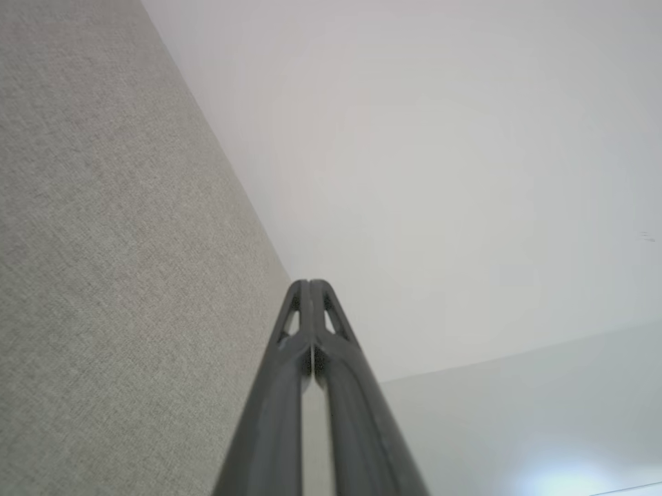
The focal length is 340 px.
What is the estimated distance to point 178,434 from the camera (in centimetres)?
19.8

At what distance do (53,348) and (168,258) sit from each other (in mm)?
91

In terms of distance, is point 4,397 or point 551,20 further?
point 551,20

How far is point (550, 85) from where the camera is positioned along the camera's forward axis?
485mm

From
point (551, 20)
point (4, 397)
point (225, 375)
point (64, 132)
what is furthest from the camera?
point (551, 20)

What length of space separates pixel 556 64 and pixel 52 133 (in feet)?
1.922

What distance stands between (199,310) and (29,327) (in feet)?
0.355

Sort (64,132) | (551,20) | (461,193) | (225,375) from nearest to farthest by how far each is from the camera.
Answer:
(64,132), (225,375), (551,20), (461,193)

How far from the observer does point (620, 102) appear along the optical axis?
1.617ft

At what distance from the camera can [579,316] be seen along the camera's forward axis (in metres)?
0.738

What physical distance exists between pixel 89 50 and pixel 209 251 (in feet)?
0.554

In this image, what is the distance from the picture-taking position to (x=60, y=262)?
6.34 inches

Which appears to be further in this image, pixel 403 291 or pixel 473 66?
pixel 403 291

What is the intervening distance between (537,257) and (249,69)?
2.009ft

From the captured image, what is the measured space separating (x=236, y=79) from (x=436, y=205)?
1.288 ft

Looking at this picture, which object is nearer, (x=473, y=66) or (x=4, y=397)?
(x=4, y=397)

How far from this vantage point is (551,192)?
58.2 cm

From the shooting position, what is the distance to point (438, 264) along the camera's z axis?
2.245ft

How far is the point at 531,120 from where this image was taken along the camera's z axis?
0.515m

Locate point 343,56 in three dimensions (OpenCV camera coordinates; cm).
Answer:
(2.0, -28.0, 48.6)

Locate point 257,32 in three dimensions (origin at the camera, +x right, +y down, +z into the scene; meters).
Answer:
(-0.105, -0.313, 0.472)

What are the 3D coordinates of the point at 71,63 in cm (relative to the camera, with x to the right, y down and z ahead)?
(-16.9, -12.1, 20.4)

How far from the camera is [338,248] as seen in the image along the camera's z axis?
0.678m
